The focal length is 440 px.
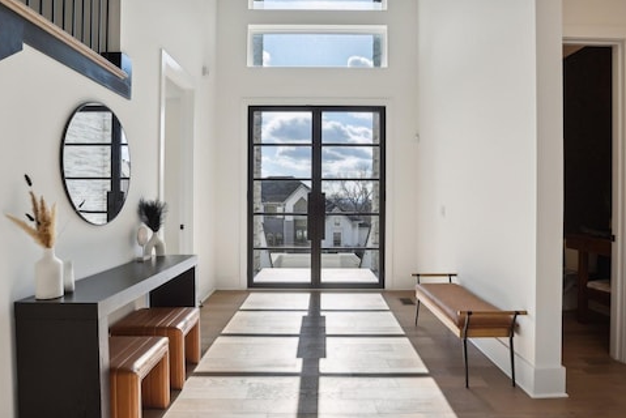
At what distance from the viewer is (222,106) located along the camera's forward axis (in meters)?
5.89

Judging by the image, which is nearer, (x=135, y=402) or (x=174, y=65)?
(x=135, y=402)

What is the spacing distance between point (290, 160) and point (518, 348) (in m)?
3.84

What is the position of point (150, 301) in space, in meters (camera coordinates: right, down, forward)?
(-1.27, 0.72, 3.45)

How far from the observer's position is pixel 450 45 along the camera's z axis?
4.39 m

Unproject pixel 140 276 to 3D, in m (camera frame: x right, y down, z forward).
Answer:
(-1.03, 0.40, 2.63)

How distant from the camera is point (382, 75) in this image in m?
5.89

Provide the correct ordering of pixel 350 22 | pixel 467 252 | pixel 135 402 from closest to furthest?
pixel 135 402
pixel 467 252
pixel 350 22

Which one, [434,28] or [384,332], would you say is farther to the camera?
[434,28]

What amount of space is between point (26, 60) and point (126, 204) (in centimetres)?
130

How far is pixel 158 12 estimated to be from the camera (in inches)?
146

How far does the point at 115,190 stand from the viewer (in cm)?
292

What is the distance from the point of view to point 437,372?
3087mm

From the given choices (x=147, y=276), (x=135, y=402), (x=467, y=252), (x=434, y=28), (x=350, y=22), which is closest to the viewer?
(x=135, y=402)

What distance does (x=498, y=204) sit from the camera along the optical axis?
324cm

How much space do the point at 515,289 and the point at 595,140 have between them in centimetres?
217

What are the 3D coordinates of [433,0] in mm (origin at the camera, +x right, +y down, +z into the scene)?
(1397, -2419, 5080)

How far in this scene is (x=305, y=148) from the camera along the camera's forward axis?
19.6ft

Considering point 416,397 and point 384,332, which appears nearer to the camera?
point 416,397

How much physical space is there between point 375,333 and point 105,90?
115 inches

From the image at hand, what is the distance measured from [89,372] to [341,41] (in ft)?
17.3

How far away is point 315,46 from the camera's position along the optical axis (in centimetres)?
599

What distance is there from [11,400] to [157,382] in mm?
782
